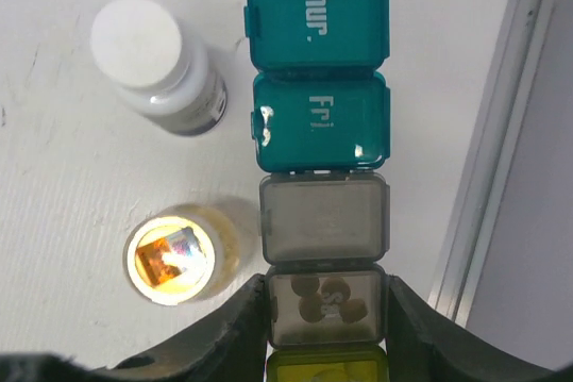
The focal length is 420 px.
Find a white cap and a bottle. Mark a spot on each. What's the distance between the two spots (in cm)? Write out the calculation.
White cap: at (135, 40), depth ≈ 17.5 cm
Bottle: at (156, 62), depth ≈ 17.6 cm
Difference across the image ≈ 1.2 cm
Depth difference = 17.6 - 17.5 = 0.1 cm
Distance = √(difference across the image² + depth difference²) = √(1.2² + 0.1²) = 1.2 cm
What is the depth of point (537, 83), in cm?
29.0
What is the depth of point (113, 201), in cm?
26.0
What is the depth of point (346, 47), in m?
0.116
